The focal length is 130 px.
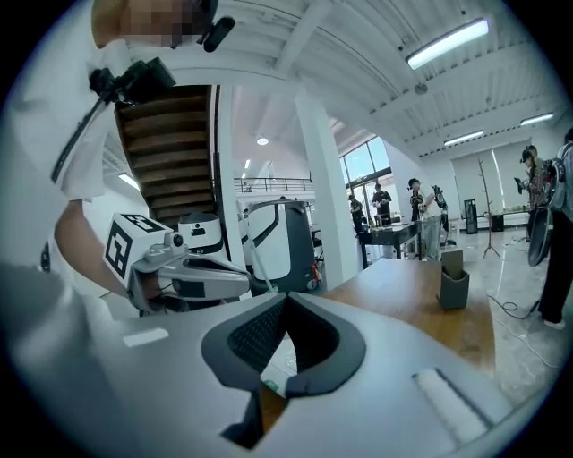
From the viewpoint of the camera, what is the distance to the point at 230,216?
0.960m

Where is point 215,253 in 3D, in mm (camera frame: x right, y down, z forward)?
(-872, 324, 1484)

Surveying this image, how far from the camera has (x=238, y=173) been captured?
21.584 ft

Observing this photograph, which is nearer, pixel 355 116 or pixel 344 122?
pixel 355 116

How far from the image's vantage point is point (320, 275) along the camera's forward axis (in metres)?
1.445

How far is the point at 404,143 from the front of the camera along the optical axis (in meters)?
2.590

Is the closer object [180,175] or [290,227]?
[290,227]

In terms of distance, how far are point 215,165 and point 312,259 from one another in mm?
2433

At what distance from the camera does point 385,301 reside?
387 millimetres

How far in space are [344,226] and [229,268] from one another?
3.656ft

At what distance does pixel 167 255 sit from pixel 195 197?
2.585 meters

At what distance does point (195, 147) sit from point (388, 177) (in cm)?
680.8

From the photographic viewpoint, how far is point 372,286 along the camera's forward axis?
0.507 meters

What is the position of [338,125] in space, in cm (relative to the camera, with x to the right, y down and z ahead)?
(231.6, -463.7, 514.5)

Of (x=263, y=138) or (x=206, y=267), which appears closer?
(x=206, y=267)

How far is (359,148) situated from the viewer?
5963 millimetres

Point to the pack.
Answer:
(276, 360)

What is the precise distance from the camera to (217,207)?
97.61 inches
